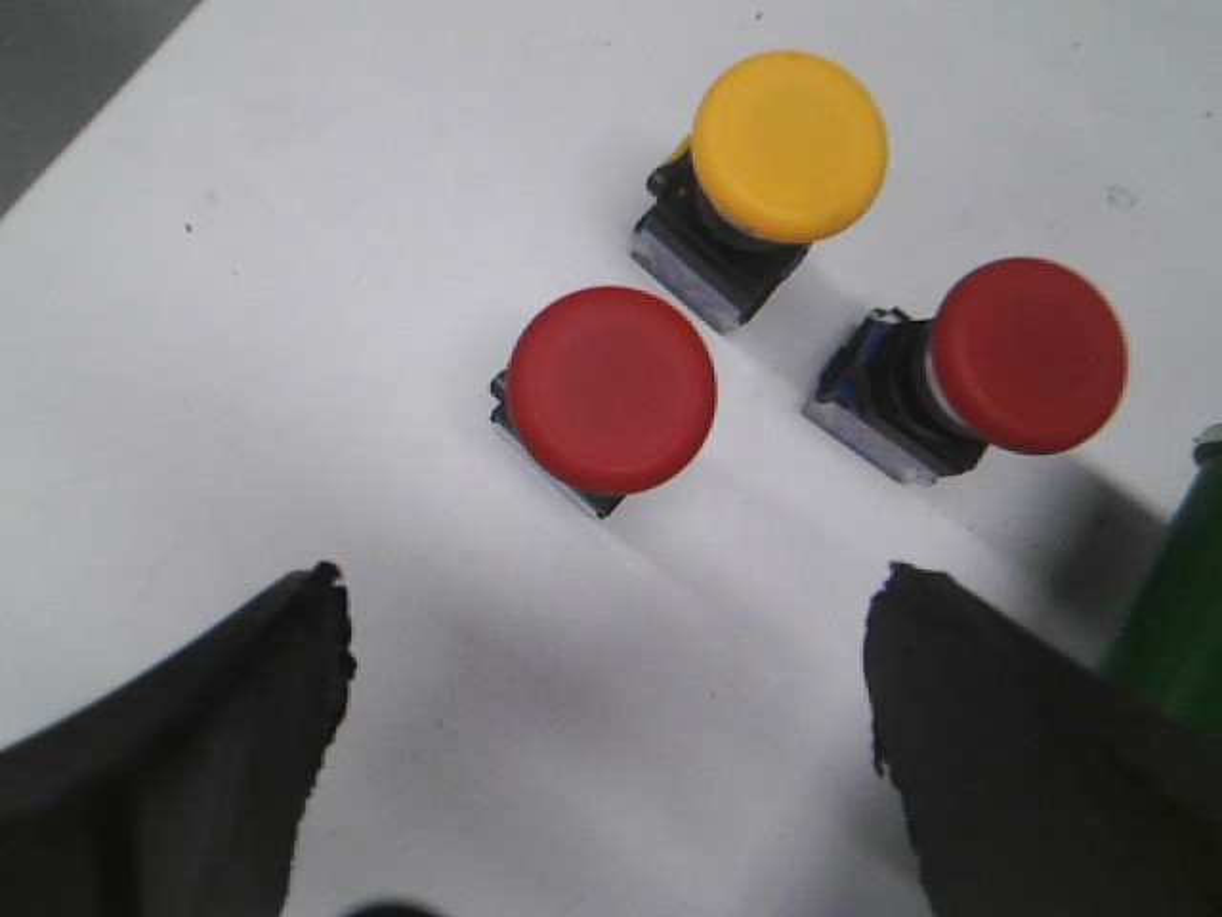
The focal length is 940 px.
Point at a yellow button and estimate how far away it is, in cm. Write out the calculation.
Position in the image: (791, 134)
Endpoints: (693, 128), (884, 166)
Span in pixels = √((884 − 693)² + (166 − 128)²) = 195 px
Actual span ≈ 3.7 cm
Distance = focal length × actual span ÷ span in pixels = 940 × 3.7 ÷ 195 = 17.8 cm
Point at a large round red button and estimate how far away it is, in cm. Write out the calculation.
Position in the image: (608, 381)
Endpoints: (506, 390), (715, 390)
Span in pixels = 715 − 506 = 209 px
Actual span ≈ 3.8 cm
Distance = focal length × actual span ÷ span in pixels = 940 × 3.8 ÷ 209 = 17.1 cm
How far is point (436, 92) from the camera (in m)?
0.252
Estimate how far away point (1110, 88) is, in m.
0.279
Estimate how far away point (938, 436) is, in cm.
21.1
